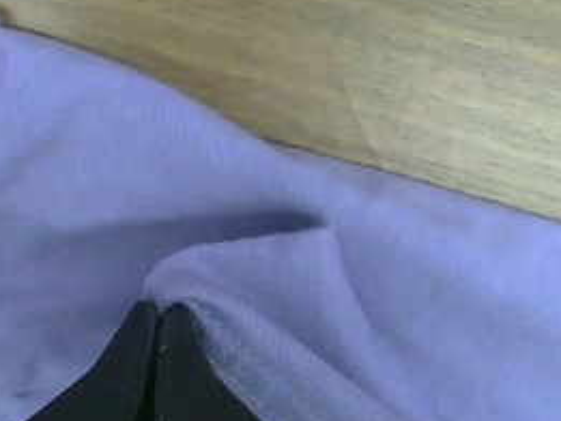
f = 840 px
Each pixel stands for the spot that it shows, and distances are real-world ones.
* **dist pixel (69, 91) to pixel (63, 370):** 2.3 inches
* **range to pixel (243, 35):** 6.6 inches
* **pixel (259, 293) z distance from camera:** 6.6 inches
